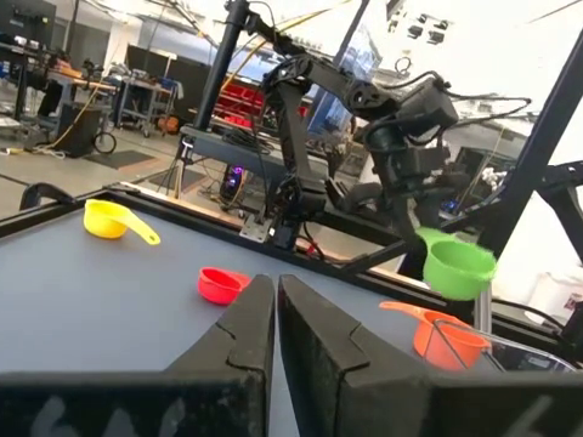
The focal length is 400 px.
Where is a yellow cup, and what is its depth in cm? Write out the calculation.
Pixel: (108, 217)
Opposite edges: (84, 216), (149, 225)
Span in the image = √((149 - 84)² + (225 - 216)²) = 66 px
Physical span ≈ 10.2 cm
Depth = focal length × physical span / span in the image = 400 × 10.2 / 66 = 61.8 cm
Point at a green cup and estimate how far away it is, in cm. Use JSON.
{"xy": [459, 268], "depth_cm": 51.0}
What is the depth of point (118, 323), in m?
0.421
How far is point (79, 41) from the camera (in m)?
4.695
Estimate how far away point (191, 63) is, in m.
5.115
